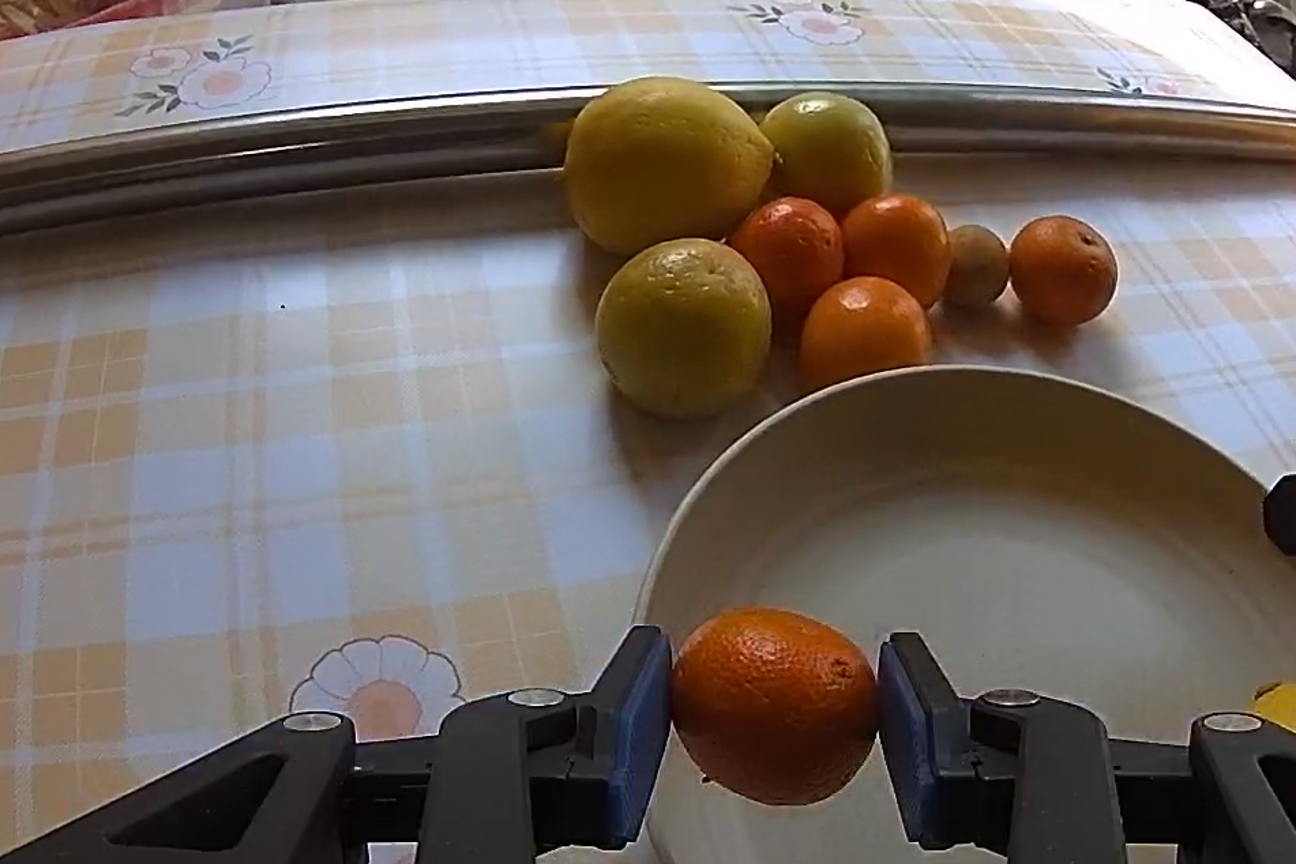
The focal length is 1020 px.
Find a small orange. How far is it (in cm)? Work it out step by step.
Position in the image: (776, 698)
Edges: (774, 609), (774, 804)
Size in the image = 804 - 609 = 195 px
Physical size ≈ 2.7 cm
Distance = focal length · physical size / size in the image = 1020 · 2.7 / 195 = 14.1 cm
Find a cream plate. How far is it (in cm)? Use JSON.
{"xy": [1063, 545], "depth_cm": 26.2}
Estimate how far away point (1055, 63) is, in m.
0.471
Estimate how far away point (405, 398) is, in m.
0.257
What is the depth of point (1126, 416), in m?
0.268
